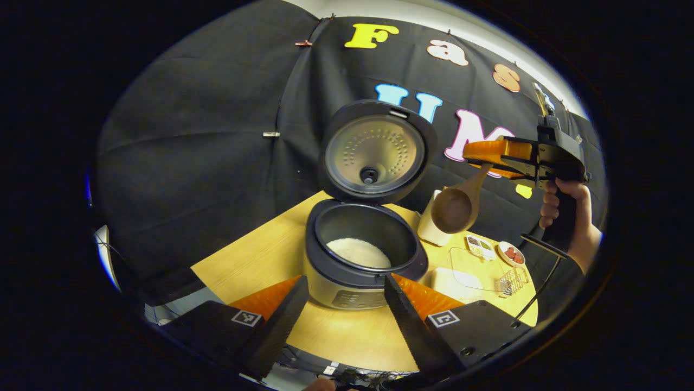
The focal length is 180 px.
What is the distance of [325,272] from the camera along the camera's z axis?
0.724ft

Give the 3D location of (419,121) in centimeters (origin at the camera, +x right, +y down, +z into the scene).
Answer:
(12.9, -15.5, 25.7)

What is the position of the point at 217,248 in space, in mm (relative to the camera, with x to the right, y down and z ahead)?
(-664, 285, 676)

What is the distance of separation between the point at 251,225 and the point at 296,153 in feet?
1.754

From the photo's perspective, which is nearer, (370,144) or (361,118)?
(361,118)

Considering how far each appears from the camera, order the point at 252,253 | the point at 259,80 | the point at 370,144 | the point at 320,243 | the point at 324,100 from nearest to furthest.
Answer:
the point at 320,243
the point at 370,144
the point at 252,253
the point at 259,80
the point at 324,100

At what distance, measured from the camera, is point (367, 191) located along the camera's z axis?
0.397 metres

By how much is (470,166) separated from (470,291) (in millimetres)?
642

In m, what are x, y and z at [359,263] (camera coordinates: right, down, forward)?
(0.026, 0.146, 0.328)

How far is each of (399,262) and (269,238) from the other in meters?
0.338

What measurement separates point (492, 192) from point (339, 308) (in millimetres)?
918

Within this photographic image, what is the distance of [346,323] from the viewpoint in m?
0.251

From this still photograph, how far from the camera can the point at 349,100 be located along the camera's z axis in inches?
29.26

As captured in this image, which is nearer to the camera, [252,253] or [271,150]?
[252,253]

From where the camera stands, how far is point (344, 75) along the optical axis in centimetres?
69.2

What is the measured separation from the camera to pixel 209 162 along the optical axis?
0.530m

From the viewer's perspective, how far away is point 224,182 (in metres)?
0.642

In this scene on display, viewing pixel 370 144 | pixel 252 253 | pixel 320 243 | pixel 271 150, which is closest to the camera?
pixel 320 243

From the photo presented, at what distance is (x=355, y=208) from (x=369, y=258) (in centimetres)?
13.2

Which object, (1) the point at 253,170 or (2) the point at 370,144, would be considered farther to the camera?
(1) the point at 253,170

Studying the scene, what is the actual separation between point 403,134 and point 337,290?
0.321m

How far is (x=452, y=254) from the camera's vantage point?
518 millimetres

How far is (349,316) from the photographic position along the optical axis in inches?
10.62
